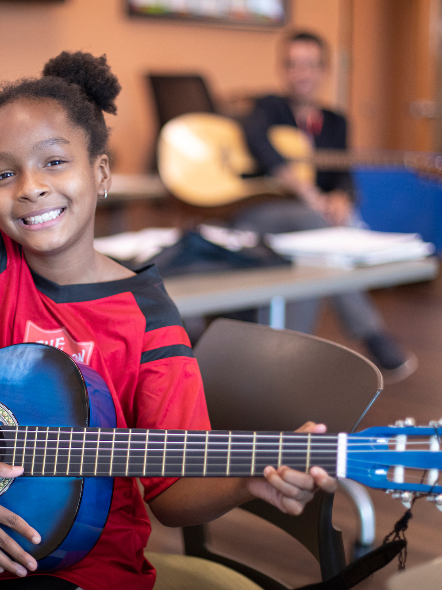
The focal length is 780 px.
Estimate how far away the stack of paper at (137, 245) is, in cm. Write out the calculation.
Edges: (94, 247), (181, 232)
Physical size ≈ 25.1 cm
Size in the image = sqrt((181 - 94)^2 + (247 - 232)^2) = 88 px
Distance = focal length * physical size / size in the image = 780 * 25.1 / 88 = 222.5 cm
